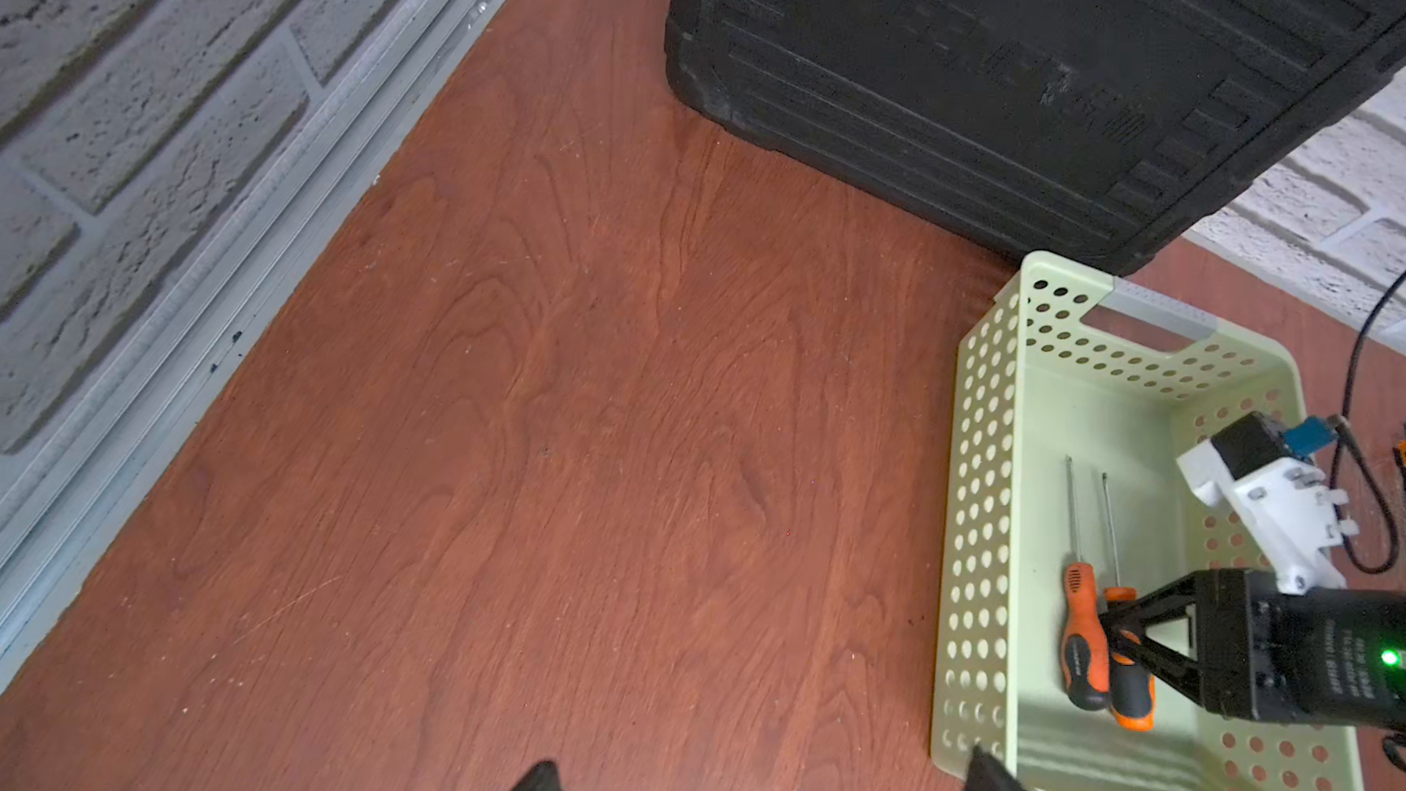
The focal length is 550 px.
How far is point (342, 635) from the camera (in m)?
0.26
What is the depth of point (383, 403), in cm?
29.6
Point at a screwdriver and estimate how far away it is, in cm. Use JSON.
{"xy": [1086, 665], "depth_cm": 32.7}
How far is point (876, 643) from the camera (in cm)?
32.4
